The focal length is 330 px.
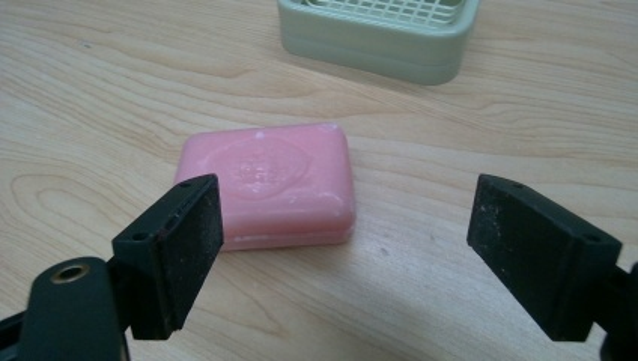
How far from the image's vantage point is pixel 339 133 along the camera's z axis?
14.8 cm

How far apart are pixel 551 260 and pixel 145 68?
253 mm

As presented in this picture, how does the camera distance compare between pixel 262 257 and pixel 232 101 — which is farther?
pixel 232 101

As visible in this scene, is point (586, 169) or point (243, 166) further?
point (586, 169)

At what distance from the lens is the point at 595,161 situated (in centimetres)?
16.3

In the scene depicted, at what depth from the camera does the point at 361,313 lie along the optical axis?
131mm

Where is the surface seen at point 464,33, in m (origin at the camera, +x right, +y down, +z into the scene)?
(0.080, -0.081, 0.179)

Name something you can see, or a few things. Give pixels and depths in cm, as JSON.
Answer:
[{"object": "soap bar", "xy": [271, 184], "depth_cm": 13.3}]

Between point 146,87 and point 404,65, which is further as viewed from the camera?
point 146,87

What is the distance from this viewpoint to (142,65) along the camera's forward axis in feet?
0.755

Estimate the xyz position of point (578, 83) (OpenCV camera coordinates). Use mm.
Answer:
(155, -58, 194)

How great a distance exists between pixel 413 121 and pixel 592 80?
11.4cm

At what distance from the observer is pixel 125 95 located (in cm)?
21.4

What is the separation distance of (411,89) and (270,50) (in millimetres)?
102

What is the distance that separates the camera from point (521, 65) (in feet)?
0.675

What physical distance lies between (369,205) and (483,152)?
68 millimetres

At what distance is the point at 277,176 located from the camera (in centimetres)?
13.5

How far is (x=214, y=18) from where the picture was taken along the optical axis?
0.847 feet
